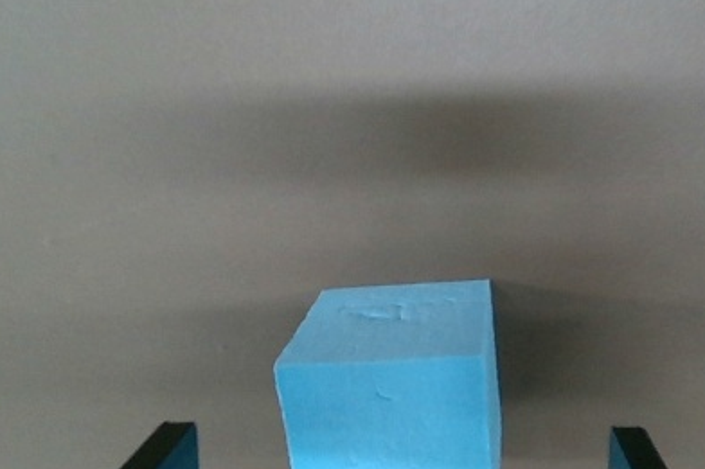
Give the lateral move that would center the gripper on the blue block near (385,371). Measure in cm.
0.7 left
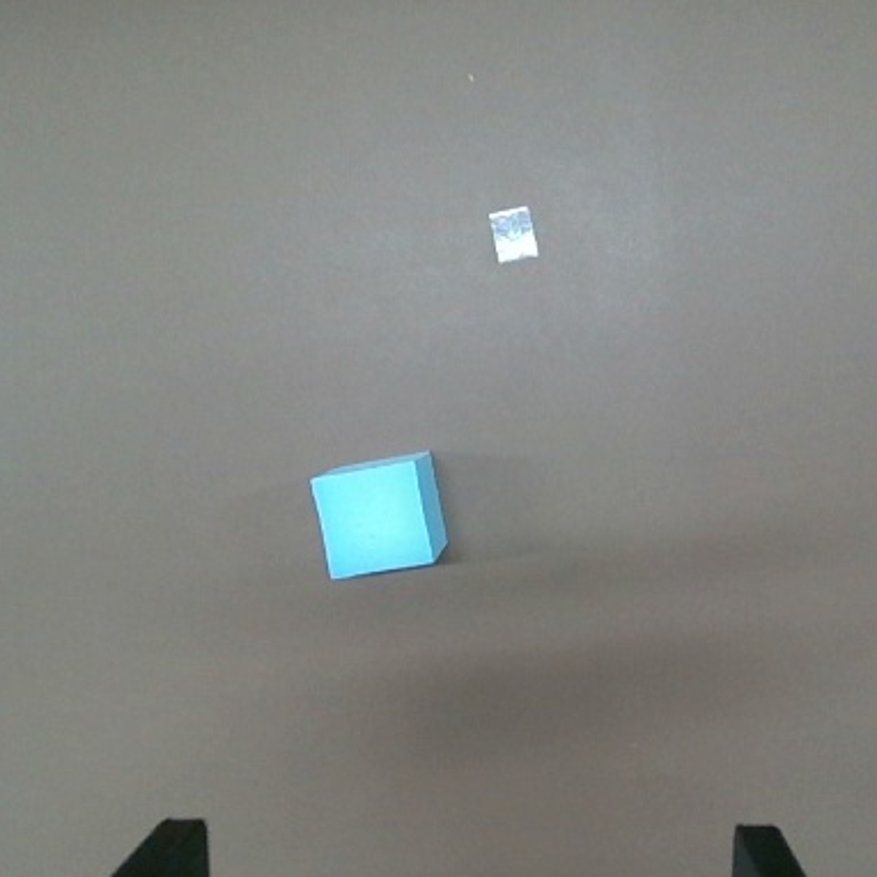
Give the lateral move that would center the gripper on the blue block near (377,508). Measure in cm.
7.6 left
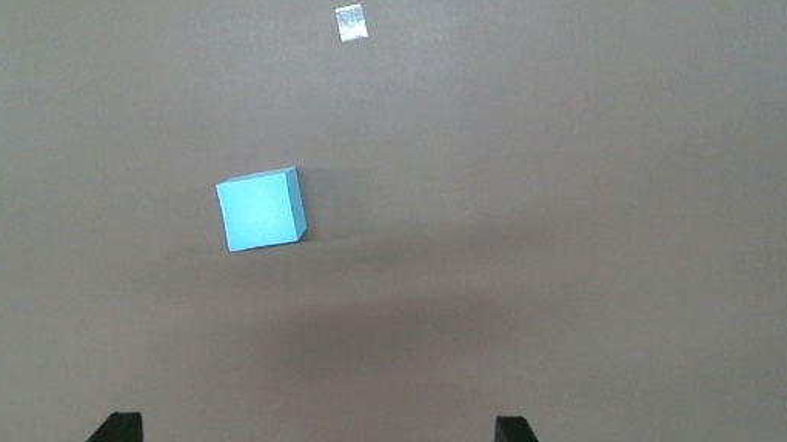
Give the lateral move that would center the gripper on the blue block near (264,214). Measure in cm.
7.0 left
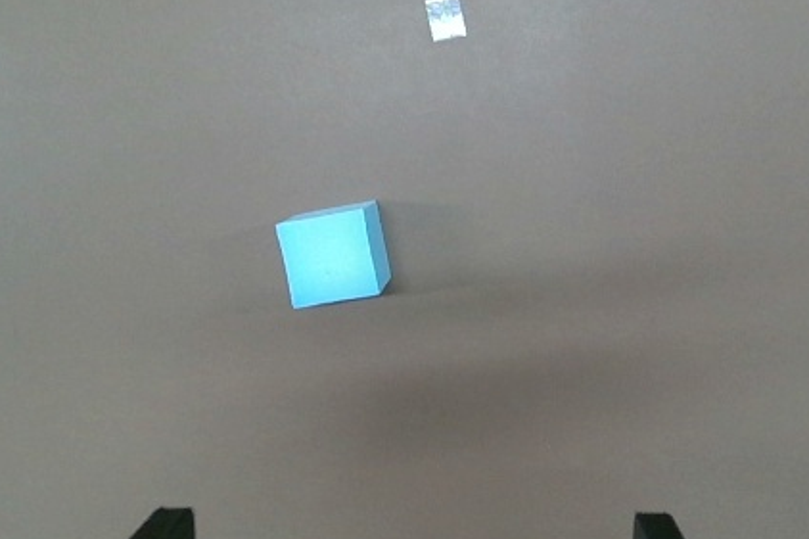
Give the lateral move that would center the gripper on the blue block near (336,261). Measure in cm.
7.5 left
